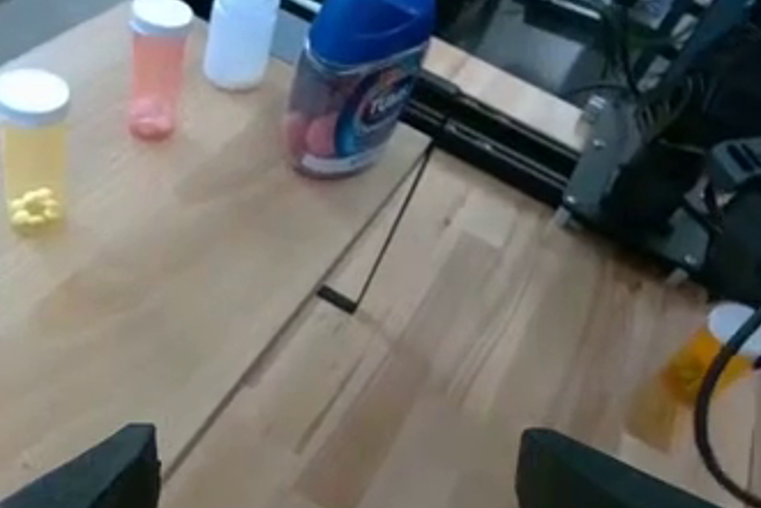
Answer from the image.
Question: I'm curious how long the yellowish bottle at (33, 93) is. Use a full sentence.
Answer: The object referred to as the yellowish bottle at (33, 93) is roughly 6.6 centimetres long.

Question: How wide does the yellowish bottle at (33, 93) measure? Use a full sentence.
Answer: The true width of the yellowish bottle at (33, 93) is 2.3 centimetres.

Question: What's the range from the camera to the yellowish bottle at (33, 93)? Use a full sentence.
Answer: The yellowish bottle at (33, 93) is at a depth of 27.0 centimetres.

